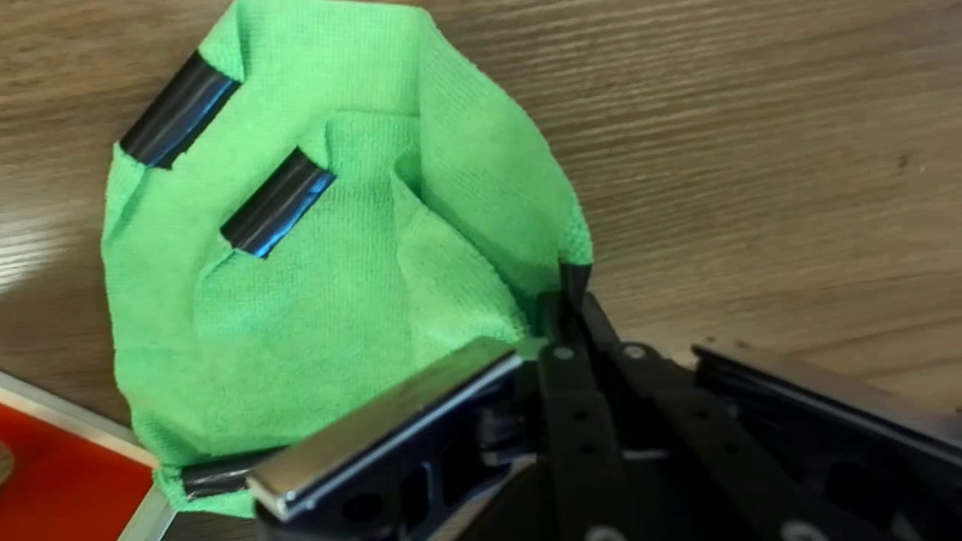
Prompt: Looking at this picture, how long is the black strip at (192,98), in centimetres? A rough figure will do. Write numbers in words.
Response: Five centimetres.

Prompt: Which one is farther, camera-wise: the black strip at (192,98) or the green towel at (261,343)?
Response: The green towel.

